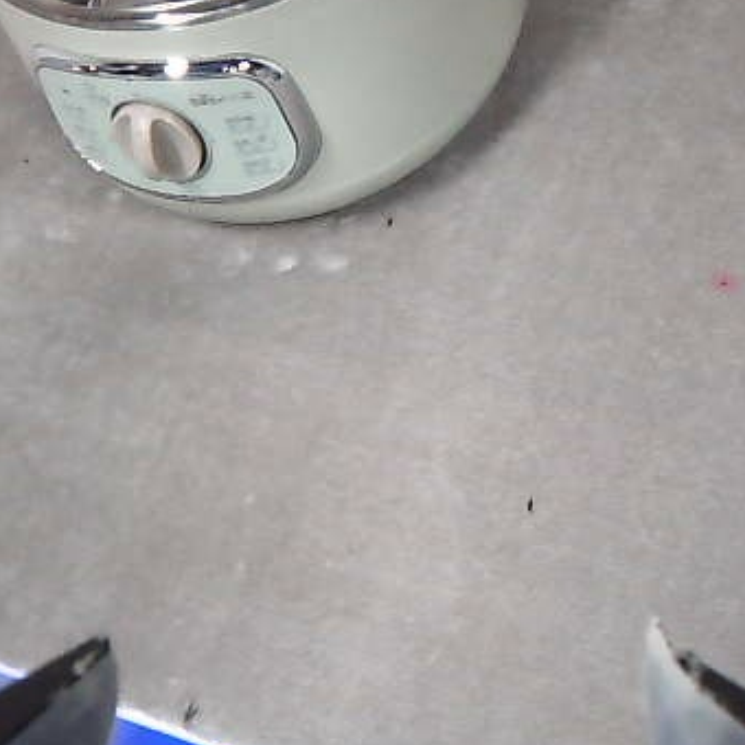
Which vertical adjustment, up or down in the camera picture, aims the jaws straight at the pot at pixel x=261, y=82?
(A) down (B) up
=> (B) up
Which way is the pot at pixel x=261, y=82, left or right of the gripper jaws?
(A) left (B) right
=> (A) left
How far should I advance the hand so its fingertips are level with the pot at pixel x=261, y=82?
(A) 4.6 inches (B) 11.9 inches (C) 19.3 inches (D) 7.4 inches
=> (B) 11.9 inches
